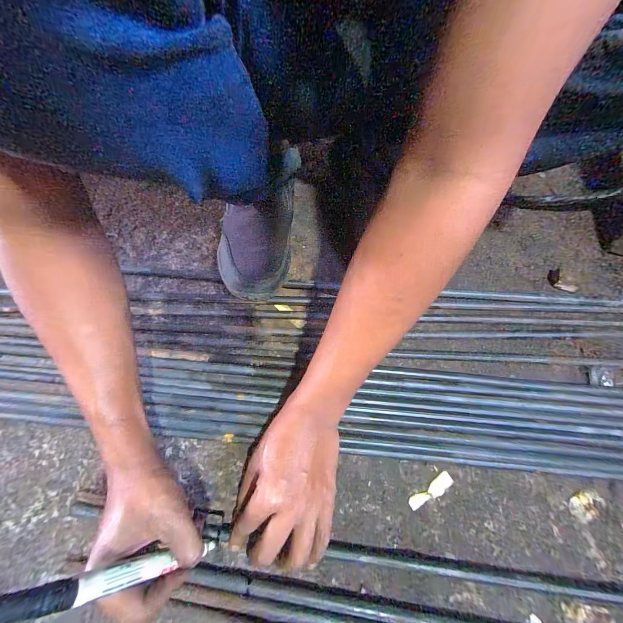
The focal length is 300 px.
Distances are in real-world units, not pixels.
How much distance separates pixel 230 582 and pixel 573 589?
31.8cm

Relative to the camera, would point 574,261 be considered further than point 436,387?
Yes

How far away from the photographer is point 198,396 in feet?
1.11

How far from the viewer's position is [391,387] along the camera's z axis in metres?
0.35

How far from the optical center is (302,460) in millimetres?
268

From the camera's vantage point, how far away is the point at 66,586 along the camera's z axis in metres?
0.19

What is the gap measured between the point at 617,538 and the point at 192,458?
0.44 meters

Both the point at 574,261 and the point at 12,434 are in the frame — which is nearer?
the point at 12,434

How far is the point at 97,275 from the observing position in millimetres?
283

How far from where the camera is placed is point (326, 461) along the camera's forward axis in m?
0.28

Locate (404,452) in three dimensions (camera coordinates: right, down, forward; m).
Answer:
(0.102, 0.154, 0.327)

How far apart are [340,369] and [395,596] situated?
0.723 feet

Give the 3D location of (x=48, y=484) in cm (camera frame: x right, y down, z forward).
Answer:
(-27.6, 18.1, 31.5)

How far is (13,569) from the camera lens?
28.0 cm

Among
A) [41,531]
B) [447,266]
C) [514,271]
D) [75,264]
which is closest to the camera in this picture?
[447,266]

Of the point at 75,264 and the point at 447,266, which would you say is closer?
the point at 447,266

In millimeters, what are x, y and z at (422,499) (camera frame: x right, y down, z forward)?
(117, 197, 315)

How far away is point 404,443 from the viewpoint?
1.076 feet

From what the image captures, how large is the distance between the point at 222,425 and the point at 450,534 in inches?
10.20

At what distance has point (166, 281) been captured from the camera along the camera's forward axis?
427 mm

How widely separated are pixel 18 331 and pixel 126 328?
0.21m

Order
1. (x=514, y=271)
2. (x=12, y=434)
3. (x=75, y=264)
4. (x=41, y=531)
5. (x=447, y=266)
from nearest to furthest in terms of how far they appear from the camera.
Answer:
(x=447, y=266), (x=75, y=264), (x=41, y=531), (x=12, y=434), (x=514, y=271)

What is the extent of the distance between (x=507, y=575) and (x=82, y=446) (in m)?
0.46
